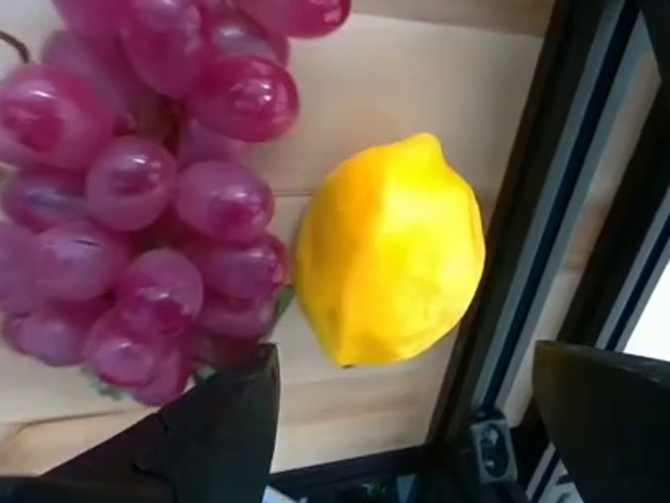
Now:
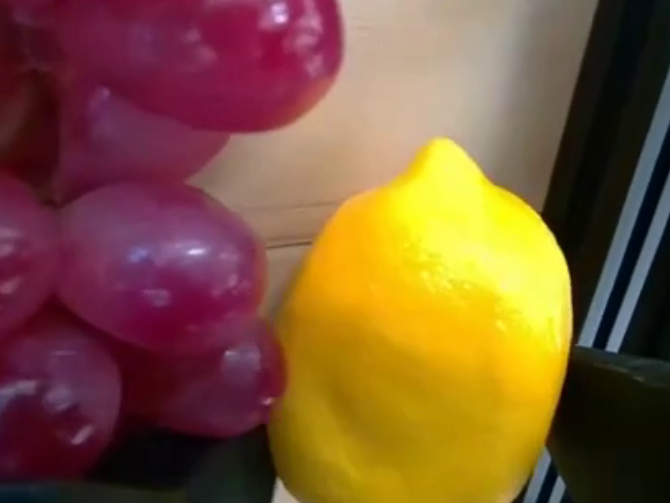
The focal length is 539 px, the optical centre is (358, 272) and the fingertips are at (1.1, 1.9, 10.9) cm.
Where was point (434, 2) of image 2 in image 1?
[426, 49]
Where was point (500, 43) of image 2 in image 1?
[470, 77]
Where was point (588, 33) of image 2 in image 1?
[534, 70]
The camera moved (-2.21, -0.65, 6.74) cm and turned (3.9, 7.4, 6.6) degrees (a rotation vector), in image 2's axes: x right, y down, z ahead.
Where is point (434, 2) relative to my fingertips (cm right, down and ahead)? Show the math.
In image 1: (426, 49)
Lens distortion: small
Without the rotation = (426, 49) rotated by (-3.9, -7.4, -6.6) degrees = (332, 90)
Shift in x = 332 − 434 = -102 px
Pixels from centre = 332 − 358 = -26 px
Depth = (focal length × move right − pixels from centre × move ahead) / shift = (539 × (-2.21) − (-26) × 6.74) / (-102) = (-1191.19 − (-175.24)) / (-102) = -1015.95 / (-102) = 10.0 cm
Right of the camera = (x − centre x) × depth / focal length = (434 − 358) × 10.0 / 539 = 1.4 cm
Down from the camera = (y − centre y) × depth / focal length = (2 − 272) × 10.0 / 539 = -5.0 cm
Offset = (right, down, depth) − fingertips = (1.4, -5.0, 10.0) − (1.1, 1.9, 10.9) = (0.3, -6.9, -0.9) cm
Between the fingers? no
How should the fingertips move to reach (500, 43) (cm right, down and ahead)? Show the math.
In image 1: (470, 77)
Lens distortion: small
Without the rotation = (470, 77) rotated by (-3.9, -7.4, -6.6) degrees = (377, 113)
Shift in x = 377 − 500 = -123 px
Pixels from centre = 377 − 358 = 19 px
Depth = (focal length × move right − pixels from centre × move ahead) / shift = (539 × (-2.21) − 19 × 6.74) / (-123) = (-1191.19 − 128.06) / (-123) = -1319.25 / (-123) = 10.7 cm
Right of the camera = (x − centre x) × depth / focal length = (500 − 358) × 10.7 / 539 = 2.8 cm
Down from the camera = (y − centre y) × depth / focal length = (43 − 272) × 10.7 / 539 = -4.5 cm
Offset = (right, down, depth) − fingertips = (2.8, -4.5, 10.7) − (1.1, 1.9, 10.9) = (1.7, -6.4, -0.2) cm
Between the fingers? no
